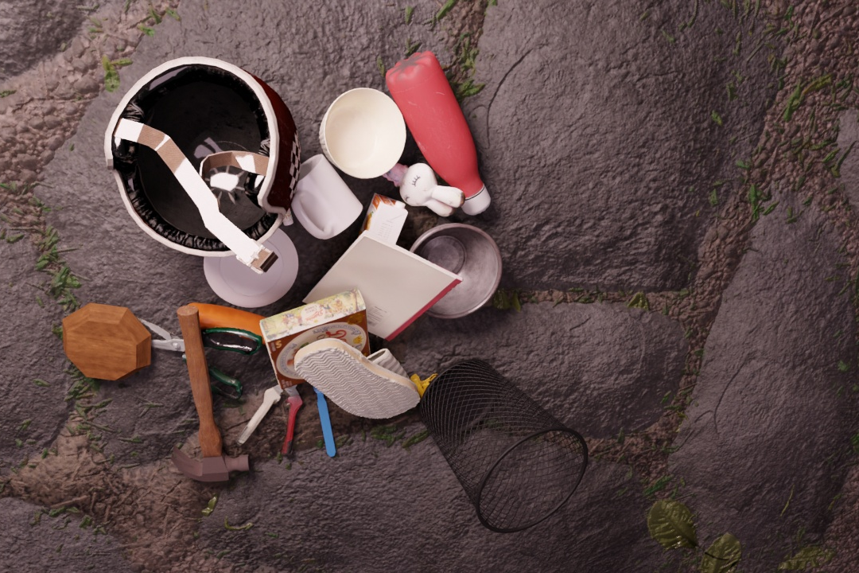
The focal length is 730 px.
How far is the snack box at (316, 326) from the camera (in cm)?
105.2
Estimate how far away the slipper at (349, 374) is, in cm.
107.9
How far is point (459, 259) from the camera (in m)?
1.039
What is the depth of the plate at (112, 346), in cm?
103.9
